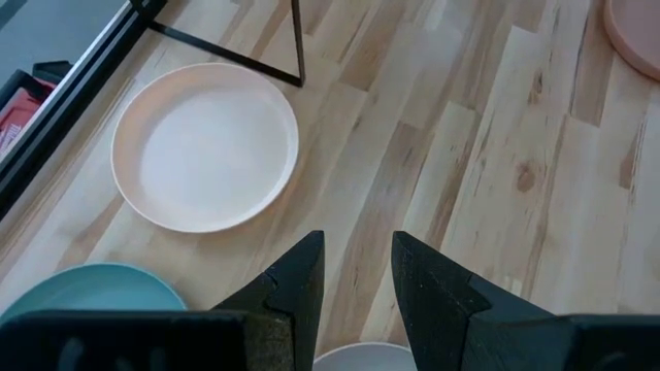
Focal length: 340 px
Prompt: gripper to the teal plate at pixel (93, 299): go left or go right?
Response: Left

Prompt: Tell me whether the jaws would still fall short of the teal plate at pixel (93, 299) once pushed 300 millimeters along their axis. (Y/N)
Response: N

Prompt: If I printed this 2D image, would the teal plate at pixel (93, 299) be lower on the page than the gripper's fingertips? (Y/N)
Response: Y

